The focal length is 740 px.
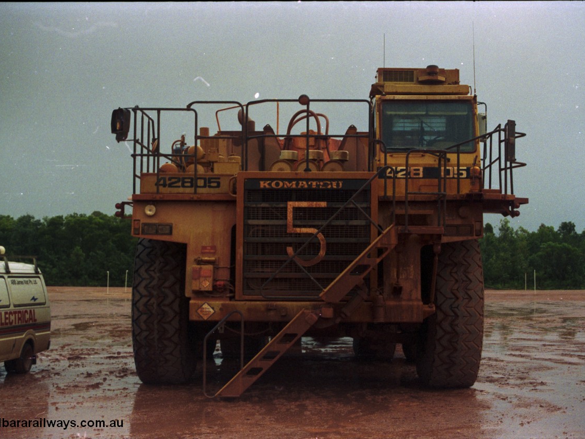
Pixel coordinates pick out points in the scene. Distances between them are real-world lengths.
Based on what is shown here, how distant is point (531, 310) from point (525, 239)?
82.9ft

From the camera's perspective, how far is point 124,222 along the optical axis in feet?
183

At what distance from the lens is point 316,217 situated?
29.6ft

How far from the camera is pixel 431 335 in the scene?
9.42m

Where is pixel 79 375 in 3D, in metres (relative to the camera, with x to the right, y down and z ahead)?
(-3.23, 2.36, 11.26)

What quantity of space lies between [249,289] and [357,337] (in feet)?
5.34

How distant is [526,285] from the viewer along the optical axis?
47.7 metres

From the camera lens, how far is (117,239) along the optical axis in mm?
52592

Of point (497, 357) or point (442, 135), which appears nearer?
point (442, 135)

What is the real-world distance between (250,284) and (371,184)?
1916 millimetres

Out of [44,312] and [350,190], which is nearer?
[350,190]

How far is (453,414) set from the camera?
820 centimetres

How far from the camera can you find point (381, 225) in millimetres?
9108

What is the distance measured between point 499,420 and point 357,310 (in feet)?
6.70

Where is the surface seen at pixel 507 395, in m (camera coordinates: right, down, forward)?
(2.77, 2.26, 9.45)

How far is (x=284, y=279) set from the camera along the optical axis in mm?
9026

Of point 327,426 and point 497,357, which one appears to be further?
point 497,357

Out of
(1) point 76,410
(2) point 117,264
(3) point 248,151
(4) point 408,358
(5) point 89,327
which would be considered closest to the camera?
(1) point 76,410

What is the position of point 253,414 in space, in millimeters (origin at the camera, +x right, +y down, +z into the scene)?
(-435, 2164, 8204)

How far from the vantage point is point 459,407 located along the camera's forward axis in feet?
28.1

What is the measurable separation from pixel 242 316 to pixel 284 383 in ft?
7.46

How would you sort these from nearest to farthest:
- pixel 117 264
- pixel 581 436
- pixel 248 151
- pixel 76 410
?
1. pixel 581 436
2. pixel 76 410
3. pixel 248 151
4. pixel 117 264

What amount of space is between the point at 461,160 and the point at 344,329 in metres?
3.29
